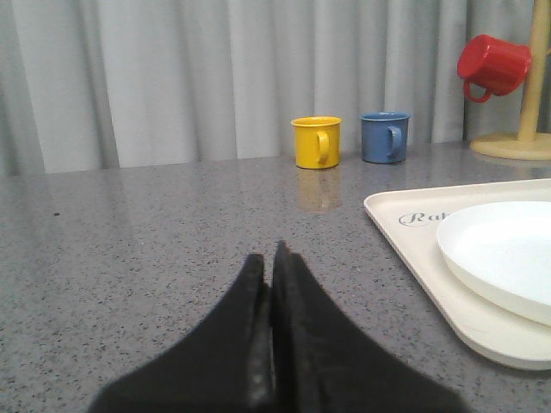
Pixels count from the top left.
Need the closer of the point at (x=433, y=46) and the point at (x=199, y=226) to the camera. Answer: the point at (x=199, y=226)
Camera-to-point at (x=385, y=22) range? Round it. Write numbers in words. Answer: sixty-nine centimetres
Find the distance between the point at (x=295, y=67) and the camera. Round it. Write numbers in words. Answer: seventy centimetres
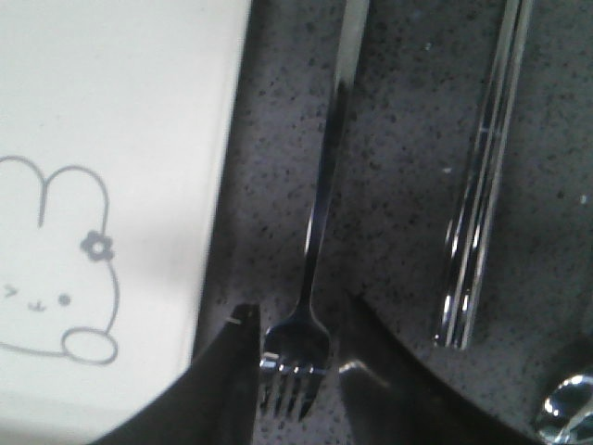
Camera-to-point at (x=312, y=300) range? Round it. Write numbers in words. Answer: eighteen centimetres
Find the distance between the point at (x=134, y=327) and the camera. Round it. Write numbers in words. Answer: seventeen centimetres
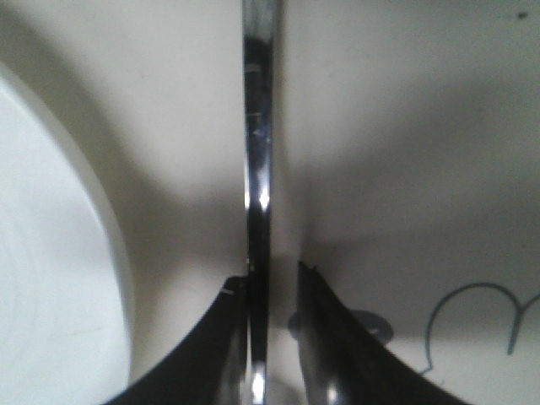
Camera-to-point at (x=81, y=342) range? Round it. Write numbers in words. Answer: fourteen centimetres
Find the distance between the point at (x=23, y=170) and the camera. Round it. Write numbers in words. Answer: twelve centimetres
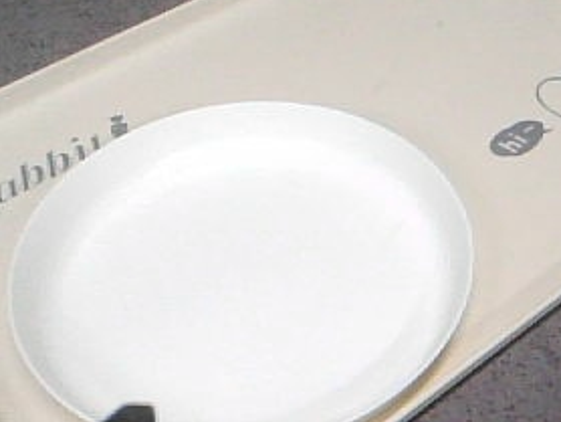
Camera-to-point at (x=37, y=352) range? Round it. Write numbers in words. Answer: thirty-eight centimetres
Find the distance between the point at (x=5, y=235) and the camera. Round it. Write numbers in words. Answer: forty-four centimetres
